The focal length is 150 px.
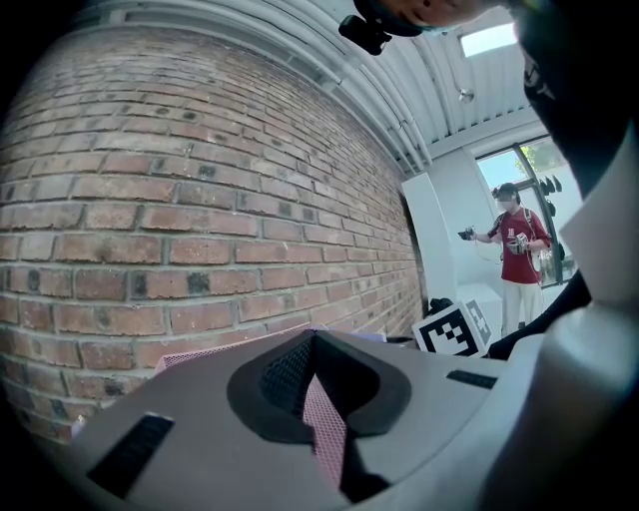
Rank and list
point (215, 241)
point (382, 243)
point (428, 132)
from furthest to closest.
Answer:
1. point (428, 132)
2. point (382, 243)
3. point (215, 241)

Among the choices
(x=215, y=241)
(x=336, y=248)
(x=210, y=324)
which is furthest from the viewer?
(x=336, y=248)

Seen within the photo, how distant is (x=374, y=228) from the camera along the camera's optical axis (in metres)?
0.746

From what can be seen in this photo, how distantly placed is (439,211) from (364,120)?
1.180 meters

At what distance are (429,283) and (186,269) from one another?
59.28 inches

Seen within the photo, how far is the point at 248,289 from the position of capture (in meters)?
0.283

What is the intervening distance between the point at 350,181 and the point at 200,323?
30.16 inches

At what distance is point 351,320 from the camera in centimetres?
47.5

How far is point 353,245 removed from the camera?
0.573m

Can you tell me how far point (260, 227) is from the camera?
0.330 meters

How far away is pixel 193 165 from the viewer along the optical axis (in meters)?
0.240

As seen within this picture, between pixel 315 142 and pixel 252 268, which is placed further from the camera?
pixel 315 142

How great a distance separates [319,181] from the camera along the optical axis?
0.512m

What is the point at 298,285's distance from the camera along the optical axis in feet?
1.200

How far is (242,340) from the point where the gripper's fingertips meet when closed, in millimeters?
238

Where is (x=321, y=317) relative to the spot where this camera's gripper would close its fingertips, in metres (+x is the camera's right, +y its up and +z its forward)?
(0.002, -0.121, 0.285)

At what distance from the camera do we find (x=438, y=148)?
177.7cm

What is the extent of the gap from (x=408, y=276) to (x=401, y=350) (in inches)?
44.25

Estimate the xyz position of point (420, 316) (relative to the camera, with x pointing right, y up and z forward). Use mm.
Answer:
(882, -538, 1097)

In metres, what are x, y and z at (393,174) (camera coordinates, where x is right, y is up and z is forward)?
(0.855, 0.911, 1.483)

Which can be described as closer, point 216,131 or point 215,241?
point 215,241

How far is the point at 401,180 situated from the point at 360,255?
1.820 metres

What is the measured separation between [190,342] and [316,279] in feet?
1.038

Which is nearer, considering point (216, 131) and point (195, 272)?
point (195, 272)

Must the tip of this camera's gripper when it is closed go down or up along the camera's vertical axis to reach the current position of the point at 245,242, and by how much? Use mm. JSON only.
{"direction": "up", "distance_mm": 80}

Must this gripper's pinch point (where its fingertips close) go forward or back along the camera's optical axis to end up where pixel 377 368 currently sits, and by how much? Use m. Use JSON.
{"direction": "back", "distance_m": 0.053}

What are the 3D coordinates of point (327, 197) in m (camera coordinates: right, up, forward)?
(0.035, 0.209, 0.526)
